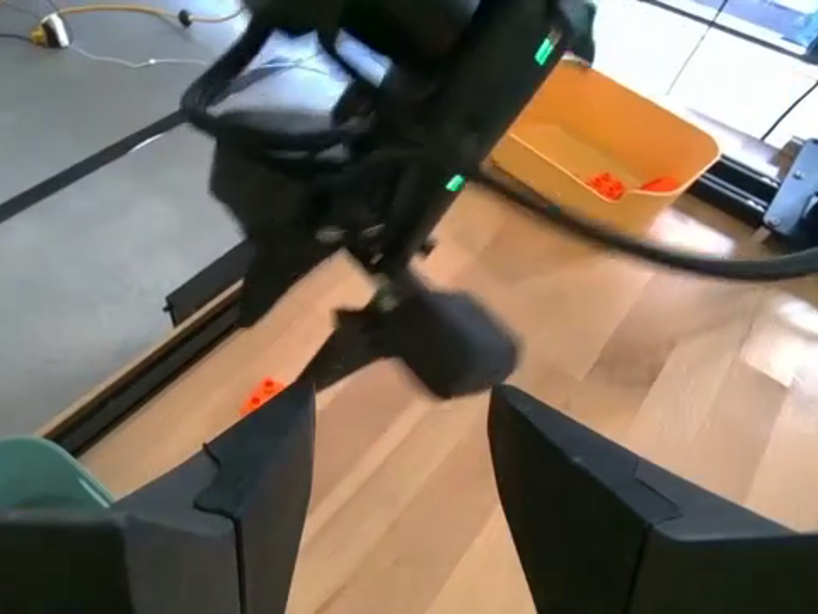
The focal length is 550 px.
The teal bin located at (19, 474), left or right of the fingertips, and how much? Tell me briefly.
Answer: About 0.203m left, I think.
Does the TCP fall short of the teal bin after 0.33m along its heading? Yes or no?
Answer: No
